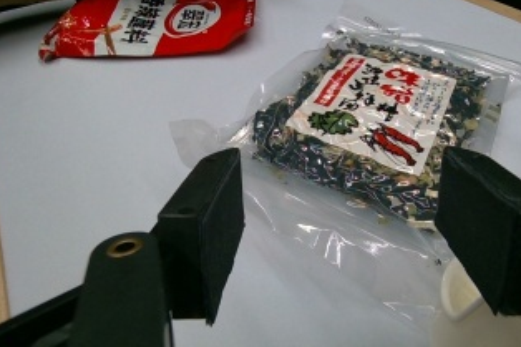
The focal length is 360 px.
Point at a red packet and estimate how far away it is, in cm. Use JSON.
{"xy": [185, 22], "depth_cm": 40.3}
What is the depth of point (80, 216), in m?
0.228
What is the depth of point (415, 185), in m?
0.225
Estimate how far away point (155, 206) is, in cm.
23.3
